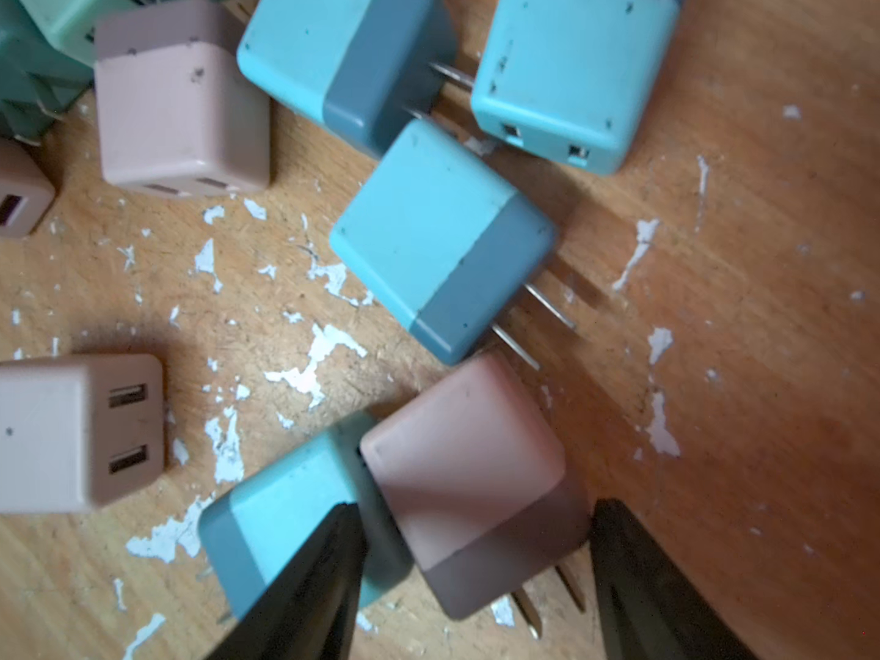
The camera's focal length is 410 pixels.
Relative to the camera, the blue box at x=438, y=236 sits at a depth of four inches.
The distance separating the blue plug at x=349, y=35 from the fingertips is five inches.
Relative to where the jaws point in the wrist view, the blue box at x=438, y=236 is two inches up.
